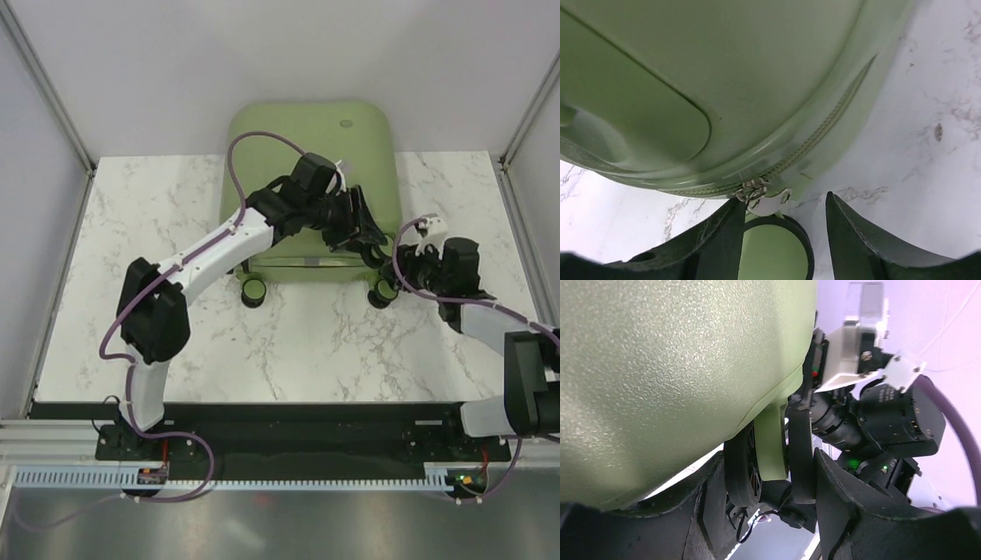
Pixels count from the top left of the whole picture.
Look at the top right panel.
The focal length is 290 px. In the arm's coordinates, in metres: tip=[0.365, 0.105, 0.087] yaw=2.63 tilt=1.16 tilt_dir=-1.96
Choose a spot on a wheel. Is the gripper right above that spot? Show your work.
Wheel: pixel (772, 264)
Going straight down, the gripper lands at: (812, 216)
Offset right in the picture ≈ -0.015 m
Offset up in the picture ≈ -0.031 m
Picture right, in the arm's axes = (cos(yaw), sin(yaw)) = (cos(2.63), sin(2.63)) = (-0.872, 0.490)
Picture up, in the arm's axes = (-sin(yaw), cos(yaw)) = (-0.490, -0.872)
Move = offset right · picture right + offset up · picture up = -0.015 · (-0.872, 0.490) + (-0.031) · (-0.490, -0.872) = (0.028, 0.020) m
Target = tip + move = (0.365, 0.105) + (0.028, 0.020) = (0.393, 0.125) m
Distance to move = √(0.028² + 0.020²) = 0.034 m
Lined up (within 0.02 m)? 0.034 ≥ 0.02, so no
